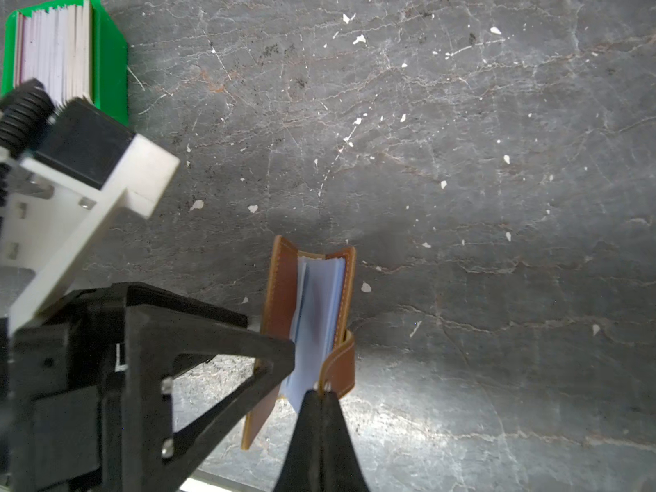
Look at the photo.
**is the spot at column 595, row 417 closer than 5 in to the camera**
no

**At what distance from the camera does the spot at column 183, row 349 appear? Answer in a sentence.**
Seen from the camera, the spot at column 183, row 349 lies at a depth of 4.1 in.

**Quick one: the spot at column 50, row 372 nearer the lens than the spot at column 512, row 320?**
yes

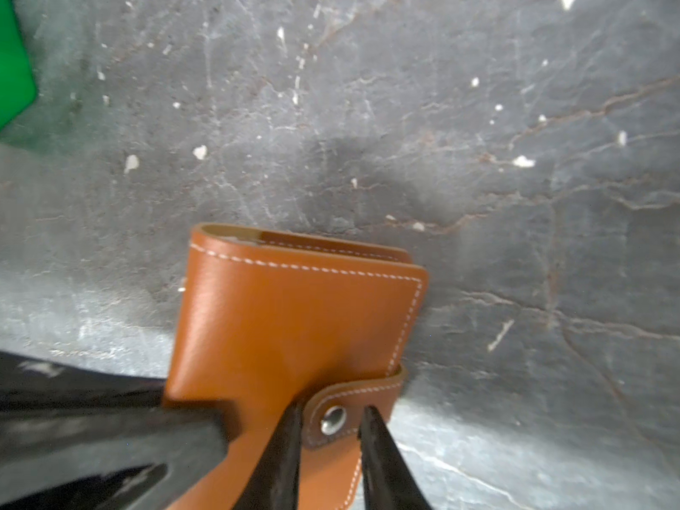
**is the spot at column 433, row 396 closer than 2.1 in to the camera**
no

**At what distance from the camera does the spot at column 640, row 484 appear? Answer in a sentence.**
Seen from the camera, the spot at column 640, row 484 lies at a depth of 4.0 in.

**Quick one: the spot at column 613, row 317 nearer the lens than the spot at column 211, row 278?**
no

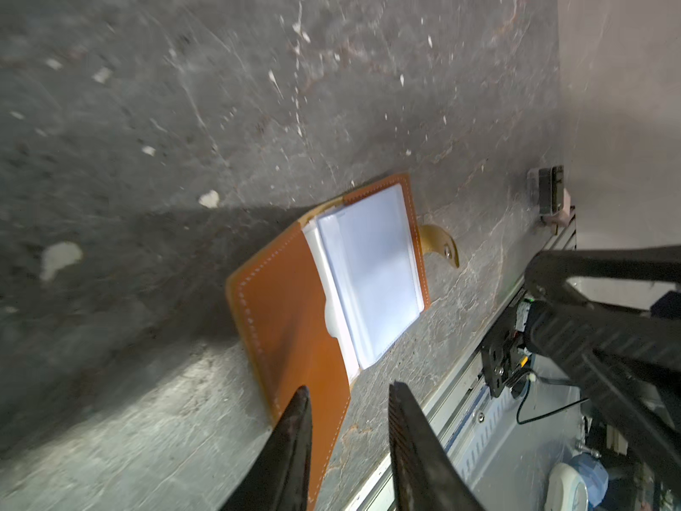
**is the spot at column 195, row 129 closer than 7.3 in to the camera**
yes

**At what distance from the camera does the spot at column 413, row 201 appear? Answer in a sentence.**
Seen from the camera, the spot at column 413, row 201 lies at a depth of 8.6 in.

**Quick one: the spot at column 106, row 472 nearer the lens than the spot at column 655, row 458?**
no

